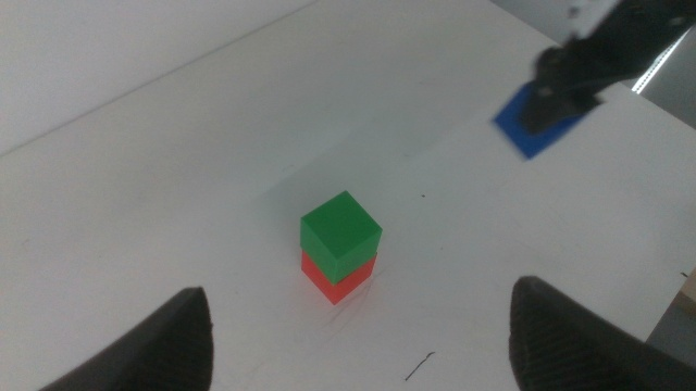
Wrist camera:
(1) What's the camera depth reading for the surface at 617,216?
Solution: Somewhere near 56.0 centimetres.
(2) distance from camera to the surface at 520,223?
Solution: I'd estimate 54.8 centimetres.
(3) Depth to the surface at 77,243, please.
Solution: 50.9 centimetres or so.
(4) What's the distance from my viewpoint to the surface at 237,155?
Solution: It's roughly 59.0 centimetres from the lens.
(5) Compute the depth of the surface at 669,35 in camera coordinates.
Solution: The surface at 669,35 sits about 27.8 centimetres away.
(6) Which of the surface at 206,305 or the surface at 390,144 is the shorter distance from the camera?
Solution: The nearer one is the surface at 206,305.
